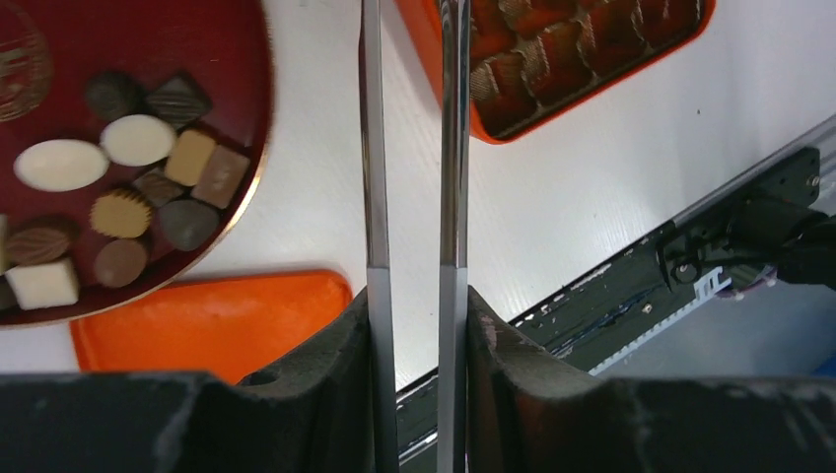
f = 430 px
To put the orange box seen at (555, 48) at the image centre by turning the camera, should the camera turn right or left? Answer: right
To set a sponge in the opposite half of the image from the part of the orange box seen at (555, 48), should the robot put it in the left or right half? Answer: left
